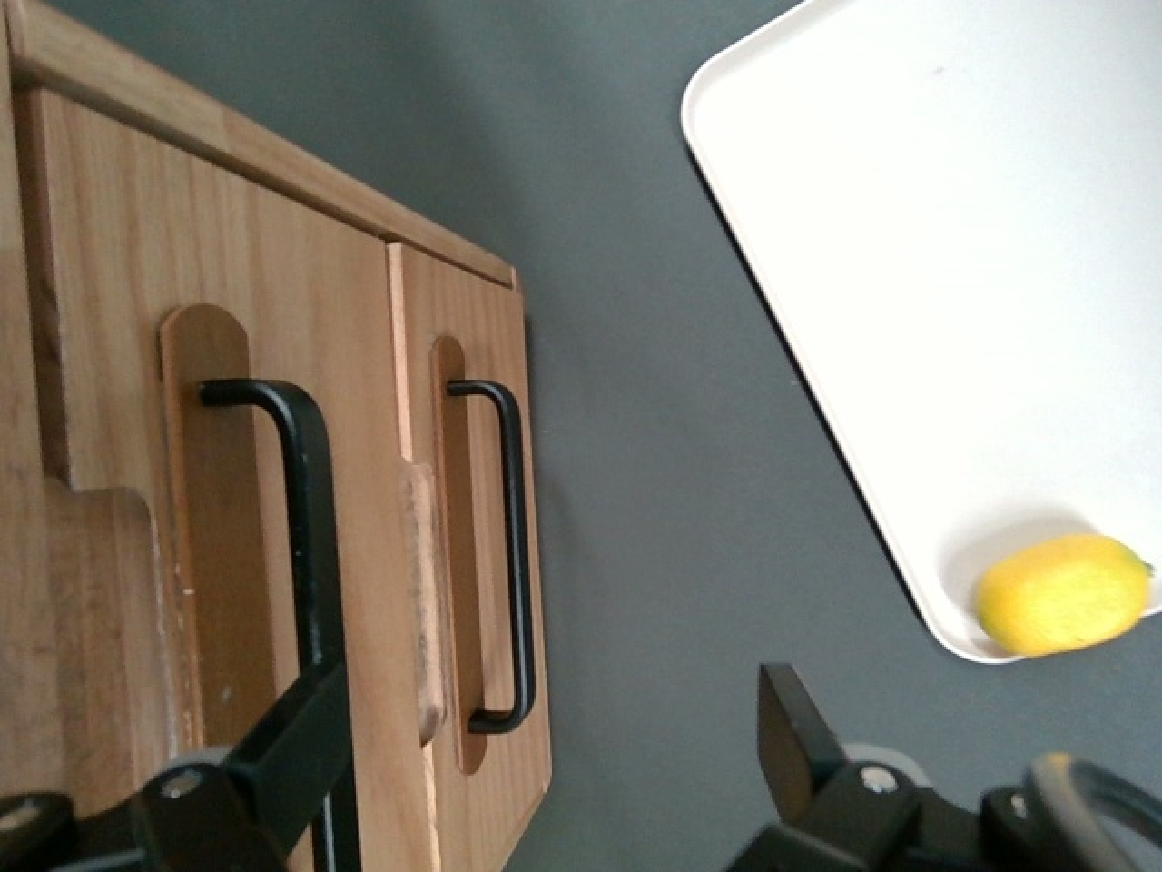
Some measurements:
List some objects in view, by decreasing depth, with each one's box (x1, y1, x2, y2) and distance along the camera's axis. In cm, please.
- white tray: [683, 0, 1162, 663]; 38.7 cm
- yellow lemon: [975, 534, 1151, 656]; 34.3 cm
- wooden cabinet: [0, 0, 550, 870]; 18.7 cm

